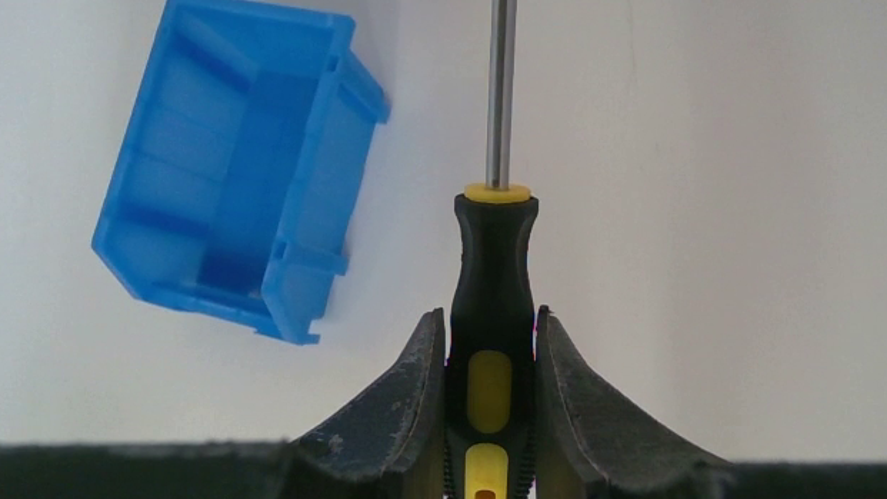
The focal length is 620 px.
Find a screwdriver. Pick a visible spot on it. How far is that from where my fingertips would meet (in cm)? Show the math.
Where the fingertips would meet: at (494, 325), depth ≈ 14.9 cm
Screwdriver: at (489, 372), depth ≈ 13.1 cm
Ahead = object depth - fingertip depth = 13.1 - 14.9 = -1.8 cm
Right of the fingertips ≈ -0.1 cm
Down from the fingertips ≈ 0.8 cm
Total distance = √(ahead² + right² + down²) = √((-1.8)² + (-0.1)² + 0.8²) = 2.0 cm
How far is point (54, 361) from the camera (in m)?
0.560
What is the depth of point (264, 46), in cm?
49.8
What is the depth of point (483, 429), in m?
0.133
